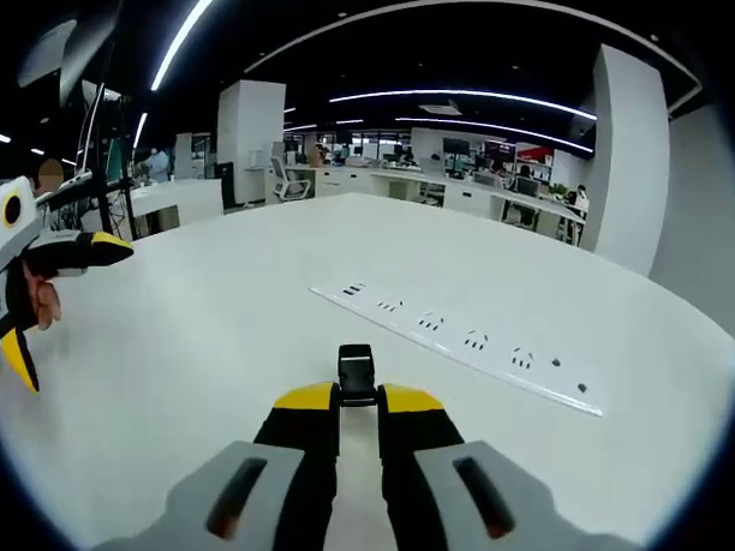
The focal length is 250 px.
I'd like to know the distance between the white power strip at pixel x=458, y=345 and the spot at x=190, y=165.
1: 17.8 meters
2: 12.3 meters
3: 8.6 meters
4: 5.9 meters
4
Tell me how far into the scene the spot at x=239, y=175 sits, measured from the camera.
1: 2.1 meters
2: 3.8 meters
2
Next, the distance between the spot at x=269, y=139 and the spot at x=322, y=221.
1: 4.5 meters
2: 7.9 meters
1
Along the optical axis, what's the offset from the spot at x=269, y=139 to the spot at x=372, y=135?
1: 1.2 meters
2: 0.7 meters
2
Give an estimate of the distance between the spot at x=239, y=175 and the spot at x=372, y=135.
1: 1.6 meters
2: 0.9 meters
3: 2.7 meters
3
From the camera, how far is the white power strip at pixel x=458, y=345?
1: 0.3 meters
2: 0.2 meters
2
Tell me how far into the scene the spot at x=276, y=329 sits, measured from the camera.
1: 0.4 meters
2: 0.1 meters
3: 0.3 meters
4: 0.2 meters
4
